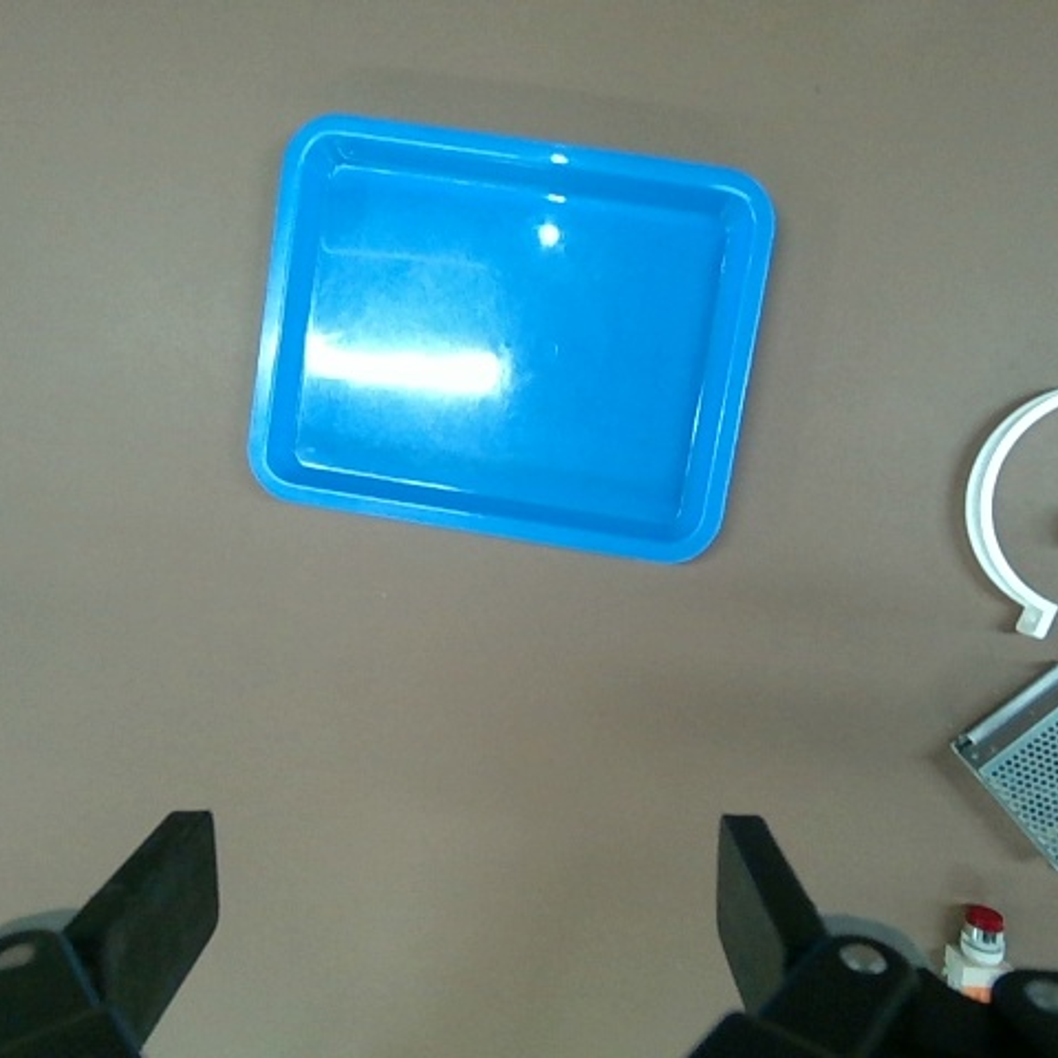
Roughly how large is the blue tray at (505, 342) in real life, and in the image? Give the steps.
Real size ≈ 33.2 cm
Opposite edges: (268, 302), (748, 373)
Size in pixels = sqrt((748 - 268)^2 + (373 - 302)^2) = 485 px
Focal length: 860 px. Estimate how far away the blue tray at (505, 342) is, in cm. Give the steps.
Depth = focal length * real size / size in pixels = 860 * 33.2 / 485 = 58.9 cm
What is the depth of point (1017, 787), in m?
0.587
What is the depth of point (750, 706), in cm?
62.5
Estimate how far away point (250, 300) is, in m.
0.613
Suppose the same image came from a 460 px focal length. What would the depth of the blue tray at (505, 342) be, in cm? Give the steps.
Depth = focal length * real size / size in pixels = 460 * 33.2 / 485 = 31.5 cm
